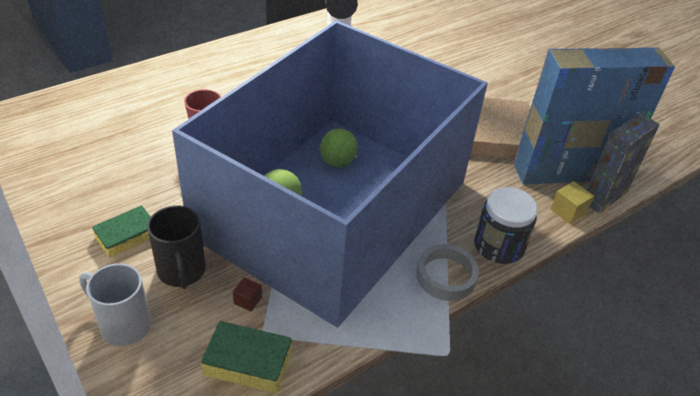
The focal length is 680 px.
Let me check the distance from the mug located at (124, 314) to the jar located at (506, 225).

approximately 573 millimetres

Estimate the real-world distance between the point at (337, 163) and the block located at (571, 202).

approximately 412 millimetres

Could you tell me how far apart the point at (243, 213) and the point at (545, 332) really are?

approximately 1430 millimetres

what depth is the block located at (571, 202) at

approximately 1161 millimetres

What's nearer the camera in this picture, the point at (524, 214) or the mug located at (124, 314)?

the mug located at (124, 314)

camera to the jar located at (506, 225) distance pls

approximately 1047 millimetres

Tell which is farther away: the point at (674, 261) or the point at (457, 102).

the point at (674, 261)

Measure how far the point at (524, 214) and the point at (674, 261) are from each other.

approximately 1583 millimetres

